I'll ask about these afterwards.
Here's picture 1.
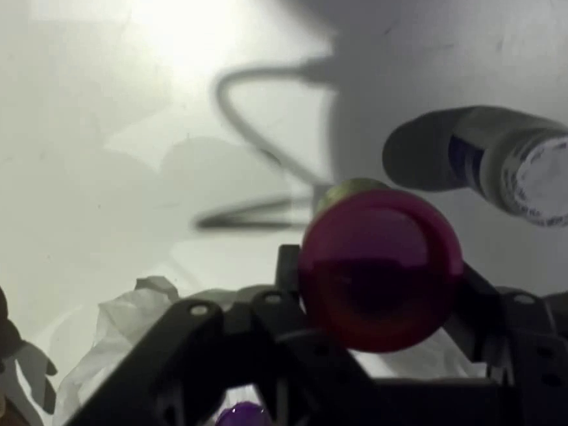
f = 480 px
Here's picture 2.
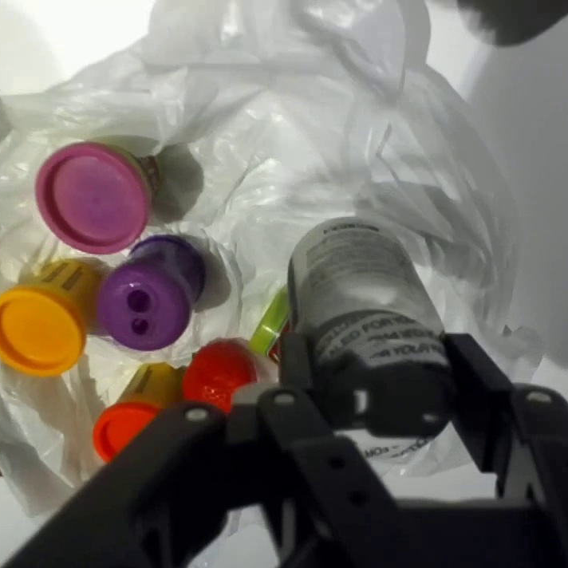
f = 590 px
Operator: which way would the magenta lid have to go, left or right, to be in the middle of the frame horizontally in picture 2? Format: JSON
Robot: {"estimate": "right"}
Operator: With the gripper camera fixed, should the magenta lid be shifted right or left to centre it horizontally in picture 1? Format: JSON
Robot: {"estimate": "left"}
